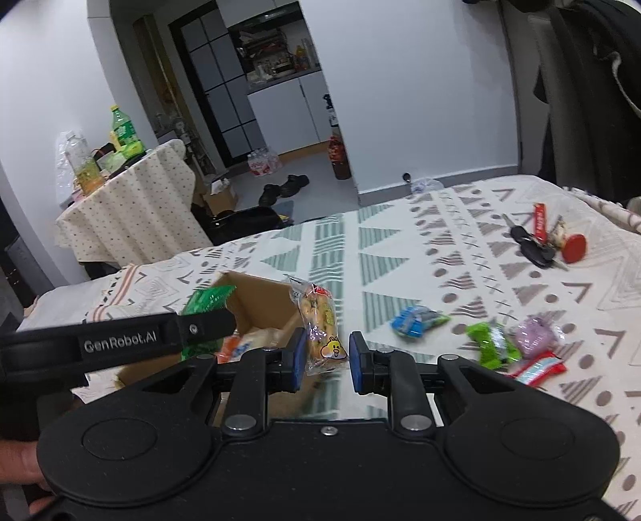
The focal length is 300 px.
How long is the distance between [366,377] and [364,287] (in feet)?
1.05

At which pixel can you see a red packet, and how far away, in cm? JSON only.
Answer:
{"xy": [537, 369], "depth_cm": 21.7}

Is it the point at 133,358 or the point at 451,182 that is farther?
the point at 451,182

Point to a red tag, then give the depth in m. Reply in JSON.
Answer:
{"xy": [540, 222], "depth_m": 0.361}

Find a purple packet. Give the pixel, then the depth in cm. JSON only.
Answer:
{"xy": [535, 337], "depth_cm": 23.7}

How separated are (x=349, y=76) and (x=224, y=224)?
89.5cm

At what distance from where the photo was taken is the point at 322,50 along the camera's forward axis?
3.613ft

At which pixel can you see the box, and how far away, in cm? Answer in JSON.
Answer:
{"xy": [261, 297], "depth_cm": 35.2}

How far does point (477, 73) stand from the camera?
108.2cm

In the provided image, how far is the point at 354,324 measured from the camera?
36.0cm

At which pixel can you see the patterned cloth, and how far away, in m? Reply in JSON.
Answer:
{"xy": [401, 249], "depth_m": 0.444}

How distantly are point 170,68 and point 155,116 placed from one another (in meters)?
0.63

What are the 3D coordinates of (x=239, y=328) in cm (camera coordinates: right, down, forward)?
(-12.1, 8.8, 39.1)

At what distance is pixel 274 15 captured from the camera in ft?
6.37

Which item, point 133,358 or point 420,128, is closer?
point 133,358

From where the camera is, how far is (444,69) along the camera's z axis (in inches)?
43.37

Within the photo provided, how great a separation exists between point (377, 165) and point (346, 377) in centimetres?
132.9

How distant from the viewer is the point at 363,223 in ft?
1.77

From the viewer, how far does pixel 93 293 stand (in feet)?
2.31

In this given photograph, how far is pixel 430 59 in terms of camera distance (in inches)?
42.47

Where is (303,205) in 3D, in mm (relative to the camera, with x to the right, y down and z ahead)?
(-152, -353, 1799)

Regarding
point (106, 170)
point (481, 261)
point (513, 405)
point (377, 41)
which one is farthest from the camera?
point (377, 41)

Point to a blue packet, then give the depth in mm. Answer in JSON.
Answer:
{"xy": [417, 321], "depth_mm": 299}
